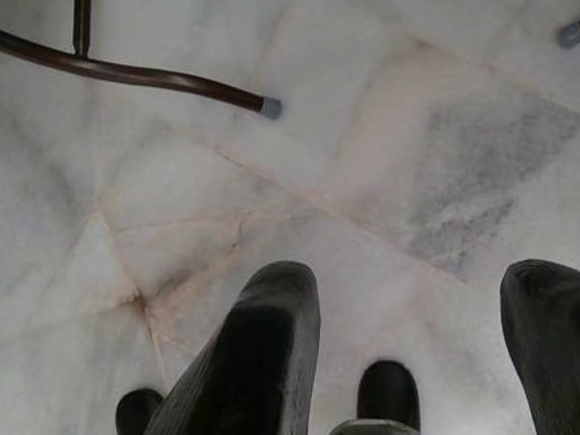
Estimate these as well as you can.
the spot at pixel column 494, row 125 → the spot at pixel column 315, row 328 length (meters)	0.623
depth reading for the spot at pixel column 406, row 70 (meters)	0.689
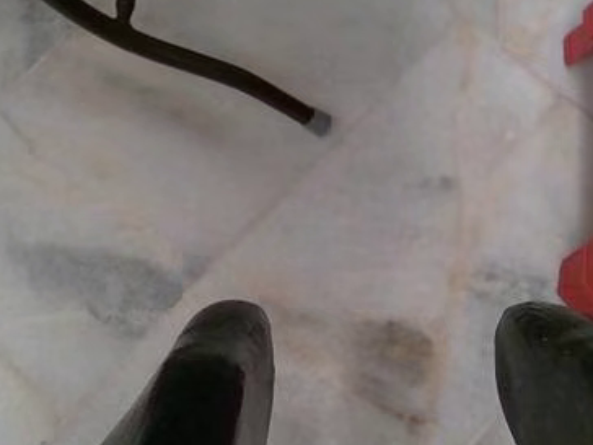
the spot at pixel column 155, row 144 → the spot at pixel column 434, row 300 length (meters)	0.353
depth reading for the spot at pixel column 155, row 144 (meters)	0.746
